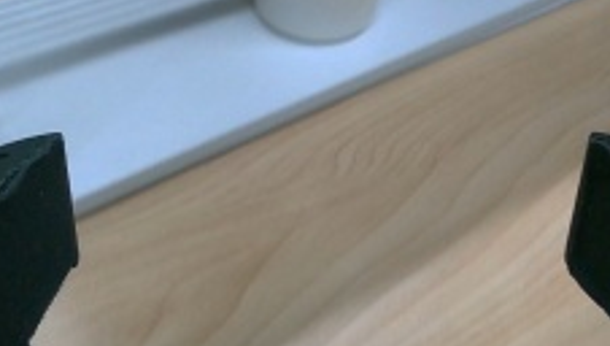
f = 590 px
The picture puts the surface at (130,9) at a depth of 307 mm.
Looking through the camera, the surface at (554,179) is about 277 mm away.
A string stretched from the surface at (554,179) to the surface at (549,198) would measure 13 mm.
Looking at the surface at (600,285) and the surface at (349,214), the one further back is the surface at (349,214).
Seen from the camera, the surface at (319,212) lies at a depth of 249 mm.
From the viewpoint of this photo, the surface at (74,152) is 240 mm away.
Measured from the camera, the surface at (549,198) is 269 mm away.
